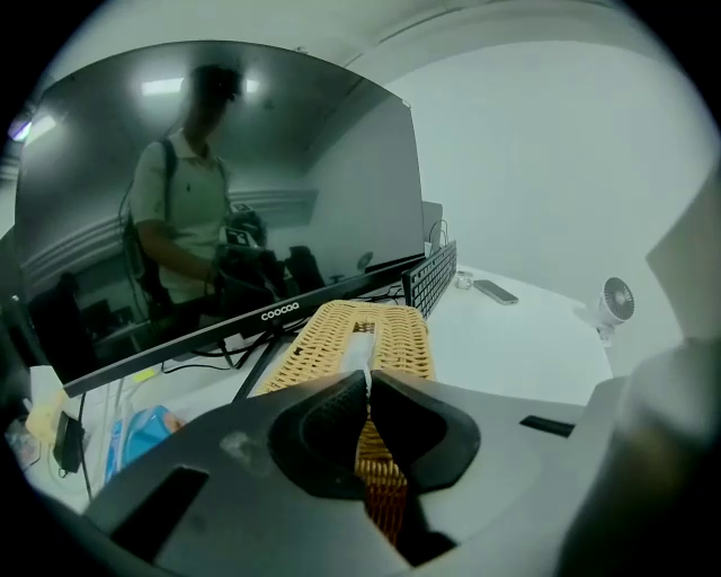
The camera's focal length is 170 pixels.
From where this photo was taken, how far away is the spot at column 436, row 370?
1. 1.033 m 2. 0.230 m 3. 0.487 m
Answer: 2.
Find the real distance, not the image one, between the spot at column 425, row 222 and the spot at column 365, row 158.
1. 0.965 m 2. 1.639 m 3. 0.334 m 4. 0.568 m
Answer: 3.
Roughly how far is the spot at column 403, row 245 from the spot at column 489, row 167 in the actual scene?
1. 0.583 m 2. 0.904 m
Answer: 1.
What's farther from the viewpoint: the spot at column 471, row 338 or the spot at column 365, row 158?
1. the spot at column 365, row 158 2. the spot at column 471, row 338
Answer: 2.
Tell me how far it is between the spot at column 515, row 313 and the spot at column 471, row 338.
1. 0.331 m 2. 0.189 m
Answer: 2.
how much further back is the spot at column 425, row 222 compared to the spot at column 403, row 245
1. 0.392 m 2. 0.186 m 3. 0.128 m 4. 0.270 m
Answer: 2.
